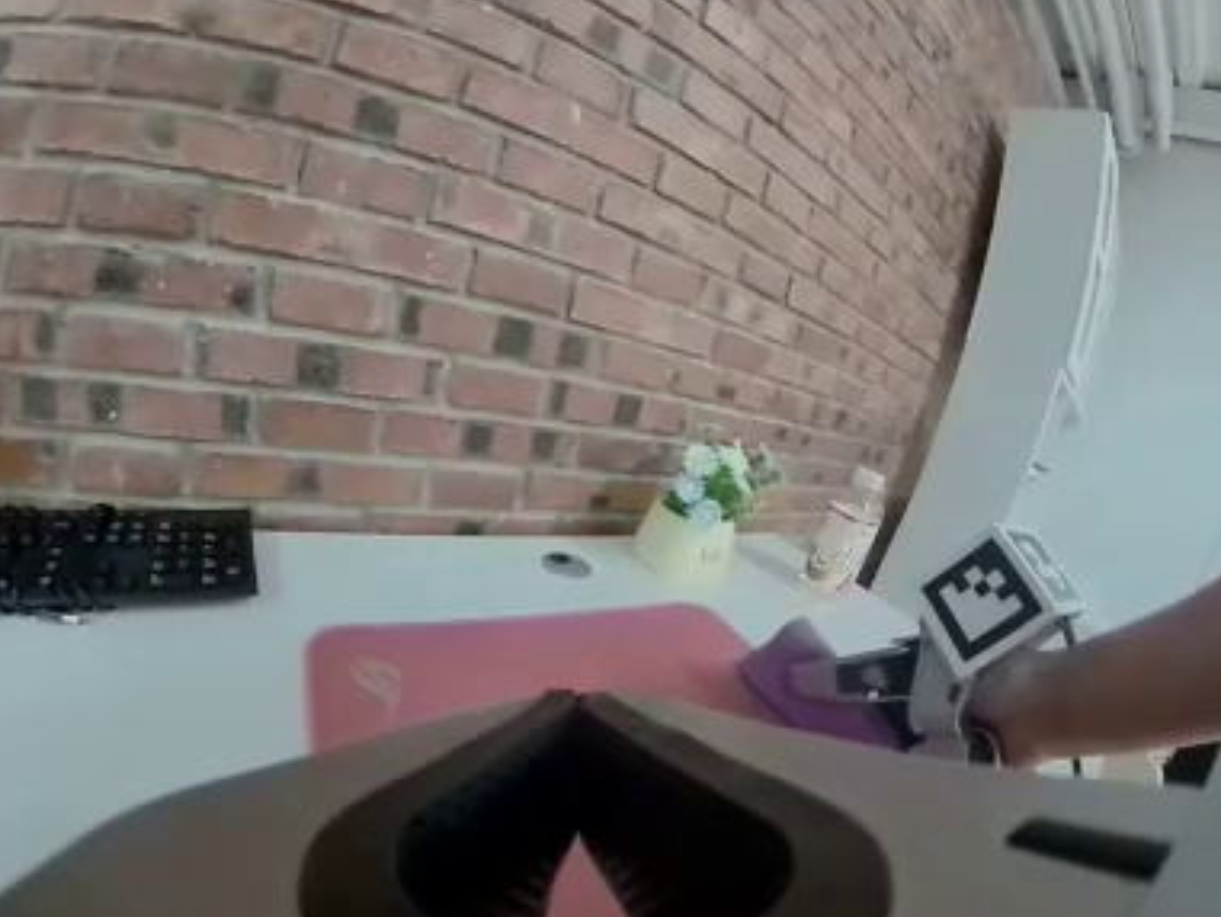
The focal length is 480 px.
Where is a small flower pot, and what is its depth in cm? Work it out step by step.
Pixel: (684, 553)
Opposite edges: (637, 531), (728, 563)
Size in pixels = √((728 − 637)² + (563 − 531)²) = 96 px
True size ≈ 12.2 cm
Distance = focal length × true size / size in pixels = 480 × 12.2 / 96 = 61.0 cm
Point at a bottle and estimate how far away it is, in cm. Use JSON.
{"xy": [847, 530], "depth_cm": 58.8}
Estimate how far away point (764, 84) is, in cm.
54.1
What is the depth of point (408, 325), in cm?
45.0
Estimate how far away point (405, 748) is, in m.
0.08
